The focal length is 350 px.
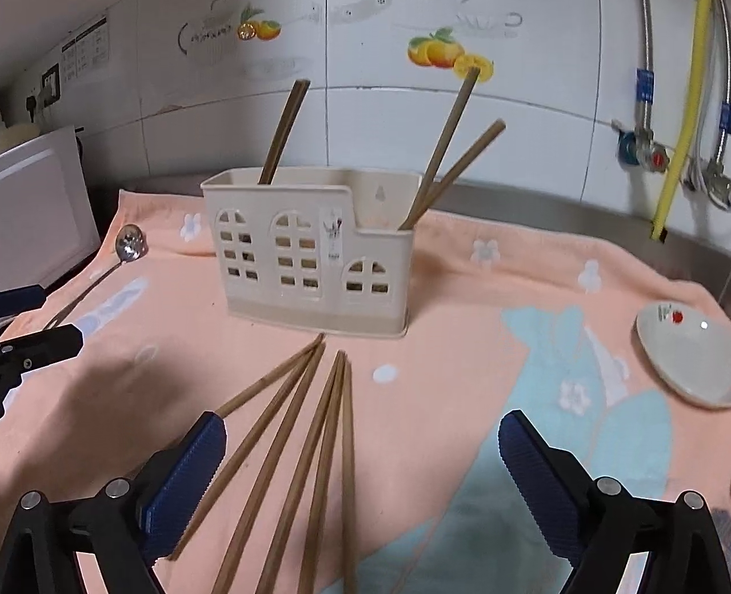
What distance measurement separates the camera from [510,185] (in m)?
0.395

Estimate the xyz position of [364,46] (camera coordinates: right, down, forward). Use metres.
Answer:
(0.001, -0.300, 0.343)

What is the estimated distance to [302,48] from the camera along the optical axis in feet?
1.167

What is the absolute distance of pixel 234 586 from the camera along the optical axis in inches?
5.45

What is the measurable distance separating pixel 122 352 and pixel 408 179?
33.4cm

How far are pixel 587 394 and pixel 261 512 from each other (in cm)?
28.4

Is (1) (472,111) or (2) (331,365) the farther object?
(1) (472,111)

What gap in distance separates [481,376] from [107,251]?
0.600 metres

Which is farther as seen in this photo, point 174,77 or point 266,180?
point 174,77

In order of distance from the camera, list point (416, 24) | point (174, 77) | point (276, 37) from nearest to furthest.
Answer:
point (416, 24) < point (276, 37) < point (174, 77)

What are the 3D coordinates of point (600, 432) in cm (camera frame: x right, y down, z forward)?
(19.6, 10.8, 22.9)

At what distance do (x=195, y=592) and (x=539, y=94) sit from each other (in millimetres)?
542

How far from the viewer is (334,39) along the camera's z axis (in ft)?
1.128

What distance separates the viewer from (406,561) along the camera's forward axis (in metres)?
0.160

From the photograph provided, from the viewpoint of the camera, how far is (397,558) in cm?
16.2

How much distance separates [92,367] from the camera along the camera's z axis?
0.915ft

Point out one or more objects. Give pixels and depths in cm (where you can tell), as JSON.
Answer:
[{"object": "slotted metal spoon", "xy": [124, 249], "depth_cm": 47.6}, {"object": "towel", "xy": [475, 301], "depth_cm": 38.6}, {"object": "white appliance", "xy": [18, 215]}, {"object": "beige plastic utensil holder", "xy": [312, 267], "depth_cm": 30.3}, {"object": "white dish", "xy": [695, 355]}]

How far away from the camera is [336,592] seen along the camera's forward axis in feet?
0.468
